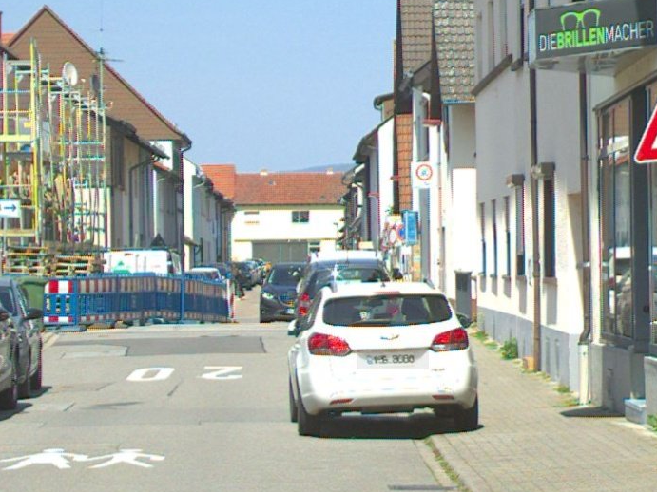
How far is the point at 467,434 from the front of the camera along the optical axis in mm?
31780

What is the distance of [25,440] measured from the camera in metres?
31.8

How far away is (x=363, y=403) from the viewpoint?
31.2 meters

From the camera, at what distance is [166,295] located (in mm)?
67331

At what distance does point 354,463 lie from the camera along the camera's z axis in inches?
1100

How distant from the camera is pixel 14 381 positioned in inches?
1399

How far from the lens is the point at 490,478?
25161 millimetres

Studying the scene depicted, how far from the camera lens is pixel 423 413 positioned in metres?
32.3
